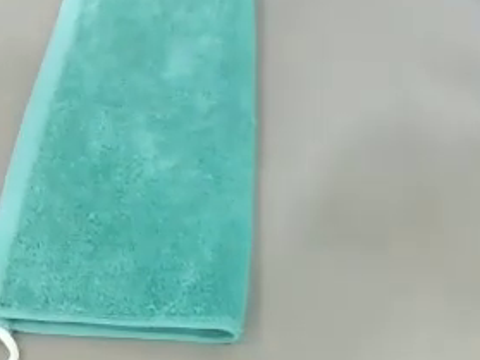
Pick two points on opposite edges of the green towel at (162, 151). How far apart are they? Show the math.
Real size ≈ 17.2 cm
Opposite edges: (17, 144), (254, 156)
Apparent size = √((254 - 17)² + (156 - 144)²) = 237 px
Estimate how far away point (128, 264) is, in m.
0.39
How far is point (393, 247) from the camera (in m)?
0.42
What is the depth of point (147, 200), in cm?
41.7
